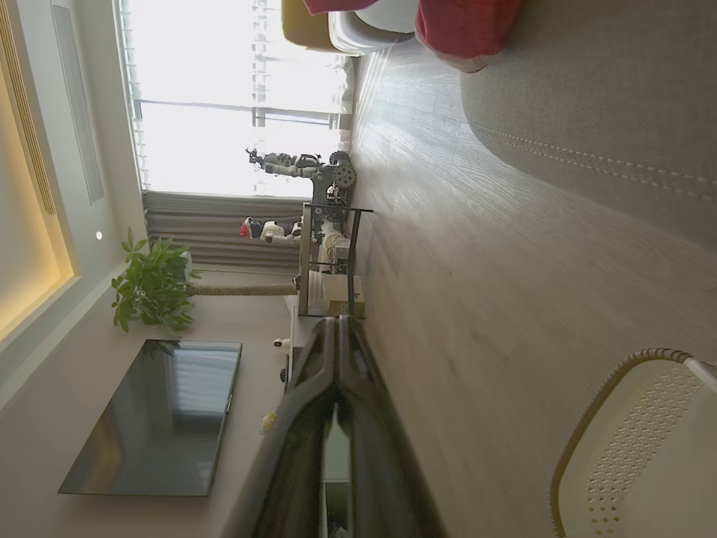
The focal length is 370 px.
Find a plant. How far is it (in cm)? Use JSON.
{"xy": [152, 287], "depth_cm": 336.0}
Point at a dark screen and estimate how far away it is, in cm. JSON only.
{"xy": [155, 418], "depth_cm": 238.6}
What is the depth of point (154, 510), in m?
1.966
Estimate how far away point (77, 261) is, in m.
3.575
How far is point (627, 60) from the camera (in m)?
0.159
